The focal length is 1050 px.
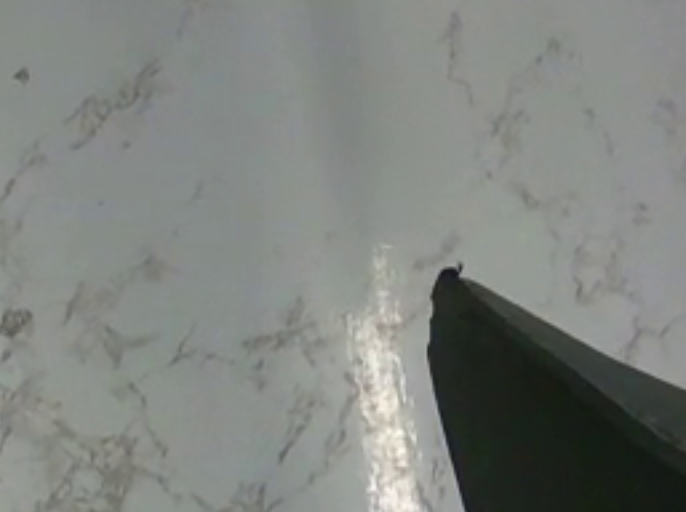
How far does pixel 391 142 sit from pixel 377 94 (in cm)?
1.6

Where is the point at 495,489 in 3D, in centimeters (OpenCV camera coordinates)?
(1.7, 2.7, 13.1)

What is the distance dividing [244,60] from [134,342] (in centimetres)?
9.9

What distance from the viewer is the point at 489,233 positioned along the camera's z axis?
1.134 ft

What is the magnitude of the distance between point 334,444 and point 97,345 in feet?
0.273

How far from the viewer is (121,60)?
0.332 m

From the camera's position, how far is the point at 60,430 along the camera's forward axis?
34.2 centimetres

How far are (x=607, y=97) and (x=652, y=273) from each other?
0.057m

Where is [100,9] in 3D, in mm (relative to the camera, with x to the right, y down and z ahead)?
(-79, -81, 330)

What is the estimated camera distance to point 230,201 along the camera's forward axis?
0.339 metres

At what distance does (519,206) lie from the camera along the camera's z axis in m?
0.345

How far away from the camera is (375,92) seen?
0.339 m

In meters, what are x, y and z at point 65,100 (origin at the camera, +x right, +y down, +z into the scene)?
(-0.091, -0.051, 0.332)

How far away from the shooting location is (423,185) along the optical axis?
0.343 metres

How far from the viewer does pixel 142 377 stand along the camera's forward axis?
0.342 m

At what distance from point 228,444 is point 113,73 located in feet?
0.417

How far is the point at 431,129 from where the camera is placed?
13.44 inches

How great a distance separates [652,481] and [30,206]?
0.276 metres
